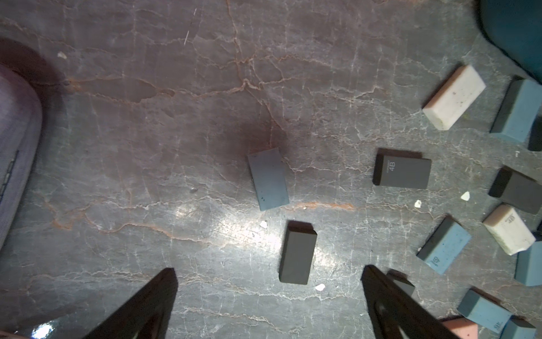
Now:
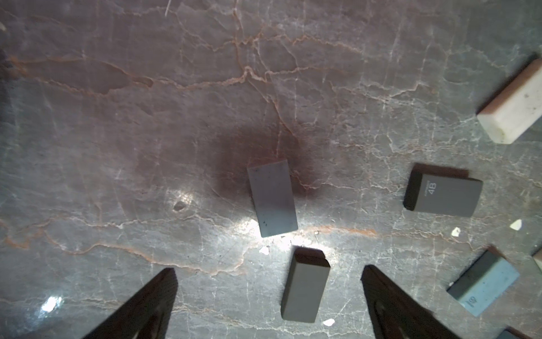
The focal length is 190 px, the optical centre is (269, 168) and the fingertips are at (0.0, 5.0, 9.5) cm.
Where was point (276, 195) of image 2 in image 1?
[271, 175]
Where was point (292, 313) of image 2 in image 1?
[288, 276]
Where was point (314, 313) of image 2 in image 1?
[306, 275]
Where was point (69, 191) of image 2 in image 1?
[106, 180]
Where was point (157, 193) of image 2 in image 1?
[176, 179]
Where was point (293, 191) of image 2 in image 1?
[284, 173]
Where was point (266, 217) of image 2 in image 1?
[263, 193]
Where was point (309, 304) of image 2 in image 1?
[302, 268]
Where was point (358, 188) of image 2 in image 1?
[336, 170]
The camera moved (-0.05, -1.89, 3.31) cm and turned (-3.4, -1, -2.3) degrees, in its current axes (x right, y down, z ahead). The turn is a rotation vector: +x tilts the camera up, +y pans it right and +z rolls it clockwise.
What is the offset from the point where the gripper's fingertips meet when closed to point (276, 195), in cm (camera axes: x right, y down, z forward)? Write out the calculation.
Match in image 1: (271, 175)
Lens distortion: small
Corrected for the turn = (271, 175) rotated by (3.4, 1, 2.3) degrees = (274, 164)
Parallax in y = 164 - 195 = -31 px
Pixels from centre = 164 - 168 = -4 px
Depth = (focal length * move down - pixels from centre * move ahead) / parallax = (190 * (-1.89) - (-4) * 3.31) / (-31) = (-359.1 - (-13.24)) / (-31) = -345.86 / (-31) = 11.2 cm
Right of the camera = (x - centre x) * depth / focal length = (276 - 269) * 11.2 / 190 = 0.4 cm
Down from the camera = (y - centre y) * depth / focal length = (195 - 168) * 11.2 / 190 = 1.6 cm
Offset = (right, down, depth) - fingertips = (0.4, 1.6, 11.2) - (0.0, 5.0, 9.5) = (0.4, -3.4, 1.7) cm
Would closing now pinch that exact spot? no
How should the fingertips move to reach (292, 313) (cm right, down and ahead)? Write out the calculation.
Match in image 1: (288, 276)
Lens distortion: small
Corrected for the turn = (288, 276) rotated by (3.4, 1, 2.3) degrees = (287, 262)
Parallax in y = 262 - 313 = -51 px
Pixels from centre = 262 - 168 = 94 px
Depth = (focal length * move down - pixels from centre * move ahead) / parallax = (190 * (-1.89) - 94 * 3.31) / (-51) = (-359.1 - 311.14) / (-51) = -670.24 / (-51) = 13.1 cm
Right of the camera ≈ 1.6 cm
Down from the camera ≈ 9.4 cm
Offset = (right, down, depth) - fingertips = (1.6, 9.4, 13.1) - (0.0, 5.0, 9.5) = (1.6, 4.4, 3.6) cm
Would closing now pinch that exact spot? no
